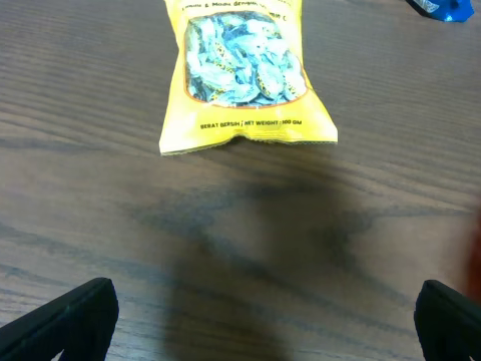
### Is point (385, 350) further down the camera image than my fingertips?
Yes.

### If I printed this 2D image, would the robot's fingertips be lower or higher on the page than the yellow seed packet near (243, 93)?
The robot's fingertips are lower in the 2D image.

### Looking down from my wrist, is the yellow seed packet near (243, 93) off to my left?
yes

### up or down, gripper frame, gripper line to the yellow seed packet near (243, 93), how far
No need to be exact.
To bring the jaws onto the yellow seed packet near (243, 93) vertically in the wrist view, the gripper should travel 3 cm up.

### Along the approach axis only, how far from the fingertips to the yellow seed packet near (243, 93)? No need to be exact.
For the fingertips to be even with the yellow seed packet near (243, 93), the arm must advance 14 cm.

